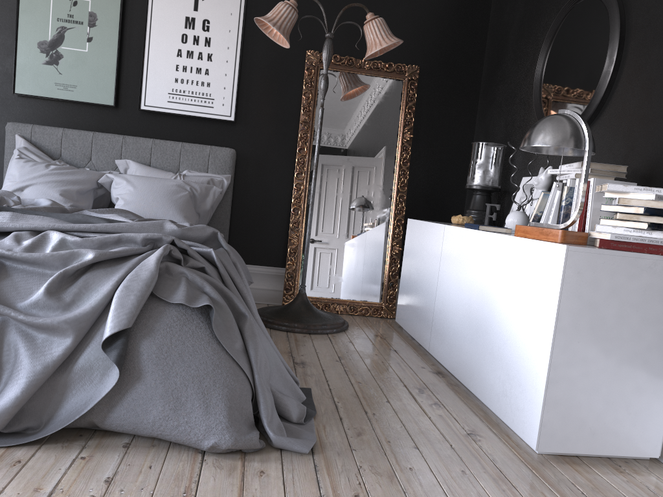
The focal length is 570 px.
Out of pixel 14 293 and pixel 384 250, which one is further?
pixel 384 250

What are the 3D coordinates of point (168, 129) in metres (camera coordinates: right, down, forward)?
(-1.37, -1.09, 4.79)

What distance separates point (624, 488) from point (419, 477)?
80 cm

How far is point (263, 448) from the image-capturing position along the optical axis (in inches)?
85.5

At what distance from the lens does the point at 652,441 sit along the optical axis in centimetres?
238

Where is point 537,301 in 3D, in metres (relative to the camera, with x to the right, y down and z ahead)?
(0.87, 0.17, 2.42)

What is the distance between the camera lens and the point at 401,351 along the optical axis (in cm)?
389

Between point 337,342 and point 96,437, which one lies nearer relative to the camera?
point 96,437

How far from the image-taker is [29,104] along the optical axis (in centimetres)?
464

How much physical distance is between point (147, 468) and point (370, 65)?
3.91m

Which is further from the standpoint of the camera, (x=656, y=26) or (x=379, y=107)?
(x=379, y=107)

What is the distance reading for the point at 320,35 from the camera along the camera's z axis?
4864 millimetres

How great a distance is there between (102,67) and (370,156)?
230cm

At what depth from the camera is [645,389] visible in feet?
7.71

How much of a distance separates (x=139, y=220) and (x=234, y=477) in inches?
82.2

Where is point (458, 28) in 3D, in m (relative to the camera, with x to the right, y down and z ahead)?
(1.10, -2.02, 5.01)

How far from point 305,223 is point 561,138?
8.92 ft

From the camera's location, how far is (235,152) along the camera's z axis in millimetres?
4754

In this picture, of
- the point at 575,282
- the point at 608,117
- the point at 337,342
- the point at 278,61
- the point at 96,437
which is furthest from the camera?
the point at 278,61

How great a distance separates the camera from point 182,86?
15.5 ft

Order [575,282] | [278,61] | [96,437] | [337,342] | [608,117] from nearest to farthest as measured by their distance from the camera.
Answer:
1. [96,437]
2. [575,282]
3. [608,117]
4. [337,342]
5. [278,61]

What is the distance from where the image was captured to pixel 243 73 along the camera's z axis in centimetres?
482

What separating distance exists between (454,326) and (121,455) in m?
2.00
